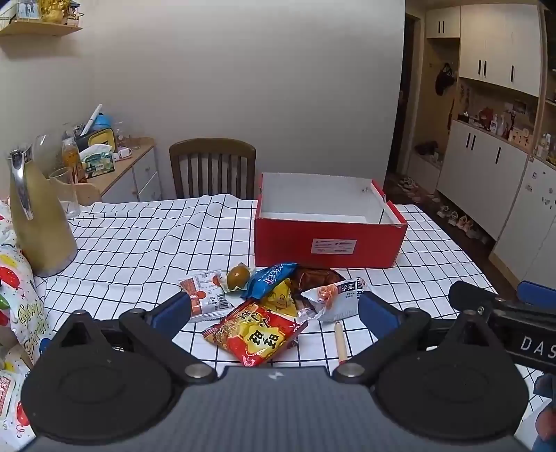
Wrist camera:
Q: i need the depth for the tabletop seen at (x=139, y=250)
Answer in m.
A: 0.503 m
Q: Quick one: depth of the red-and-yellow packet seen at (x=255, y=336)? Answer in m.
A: 0.318 m
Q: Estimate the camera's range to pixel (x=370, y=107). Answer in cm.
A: 118.6 cm
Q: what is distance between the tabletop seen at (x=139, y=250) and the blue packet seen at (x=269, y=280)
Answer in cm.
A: 30.7 cm
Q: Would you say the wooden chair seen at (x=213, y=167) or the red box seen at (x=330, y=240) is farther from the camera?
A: the wooden chair
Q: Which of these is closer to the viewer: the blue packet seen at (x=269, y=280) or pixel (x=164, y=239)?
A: the blue packet seen at (x=269, y=280)
